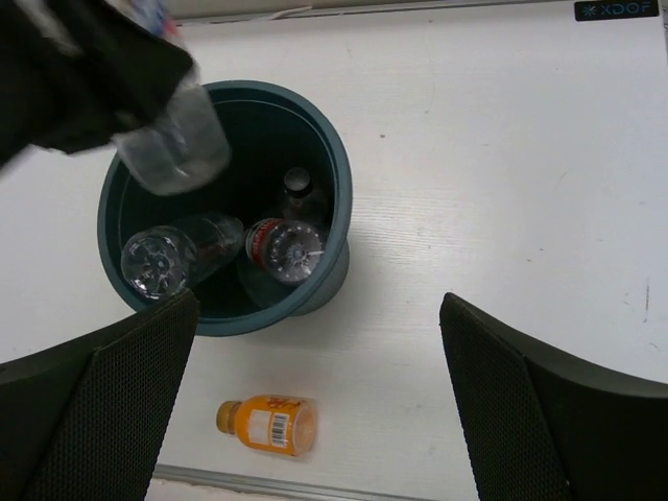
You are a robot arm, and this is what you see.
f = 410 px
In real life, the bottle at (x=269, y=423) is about 5 inches long.
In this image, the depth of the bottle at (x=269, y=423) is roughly 19 inches.
